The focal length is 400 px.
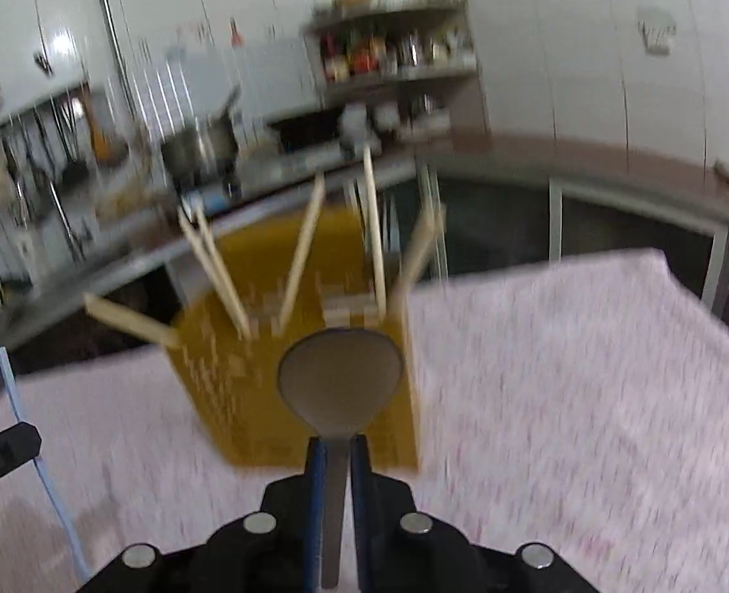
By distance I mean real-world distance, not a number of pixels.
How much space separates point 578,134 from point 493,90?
0.42 m

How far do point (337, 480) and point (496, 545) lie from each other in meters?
0.15

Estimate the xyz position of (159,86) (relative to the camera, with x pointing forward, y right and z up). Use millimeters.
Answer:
(1193, -741, 823)

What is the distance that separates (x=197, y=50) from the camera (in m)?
1.24

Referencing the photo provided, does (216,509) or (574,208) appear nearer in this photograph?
(216,509)

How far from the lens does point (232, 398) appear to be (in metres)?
0.24

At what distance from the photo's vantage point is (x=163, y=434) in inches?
12.62

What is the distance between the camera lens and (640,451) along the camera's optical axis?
218 mm

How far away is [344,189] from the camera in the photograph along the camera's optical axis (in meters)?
1.20

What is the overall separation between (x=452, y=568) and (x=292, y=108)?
1800 millimetres

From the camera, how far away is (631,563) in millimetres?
153

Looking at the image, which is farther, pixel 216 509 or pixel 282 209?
pixel 282 209

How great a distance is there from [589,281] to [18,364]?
1.24 meters

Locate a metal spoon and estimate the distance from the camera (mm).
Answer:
(339, 382), 115 mm

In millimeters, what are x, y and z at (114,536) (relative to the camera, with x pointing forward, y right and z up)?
(222, -196, -184)

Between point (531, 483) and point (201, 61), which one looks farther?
point (201, 61)

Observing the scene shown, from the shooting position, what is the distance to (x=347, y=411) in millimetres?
113

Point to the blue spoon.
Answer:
[39,456]

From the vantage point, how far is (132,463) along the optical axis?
0.29 m
